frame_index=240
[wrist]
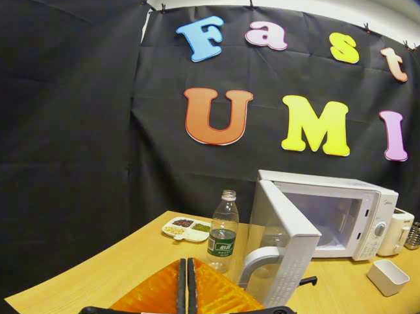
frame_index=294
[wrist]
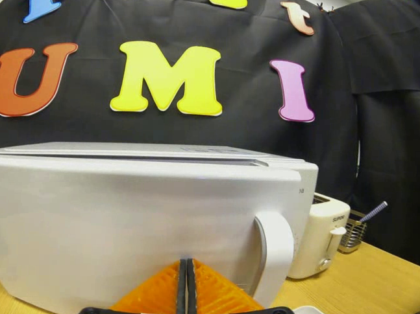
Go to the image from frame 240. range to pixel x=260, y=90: 35 inches
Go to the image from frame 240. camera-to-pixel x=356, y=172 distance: 31 inches
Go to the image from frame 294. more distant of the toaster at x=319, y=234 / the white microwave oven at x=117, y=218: the toaster
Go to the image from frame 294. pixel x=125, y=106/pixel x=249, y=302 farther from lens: pixel x=125, y=106
